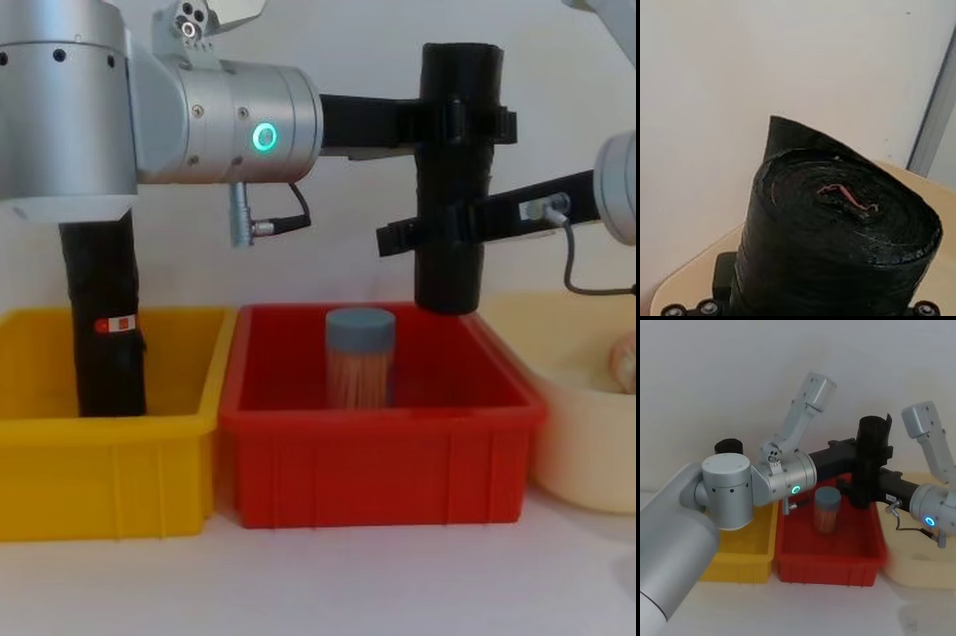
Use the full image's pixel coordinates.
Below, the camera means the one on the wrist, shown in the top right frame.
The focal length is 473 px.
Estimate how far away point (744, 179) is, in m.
0.373
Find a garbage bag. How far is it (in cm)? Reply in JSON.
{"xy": [829, 250], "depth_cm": 10.7}
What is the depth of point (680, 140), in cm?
28.3
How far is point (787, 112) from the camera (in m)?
0.378
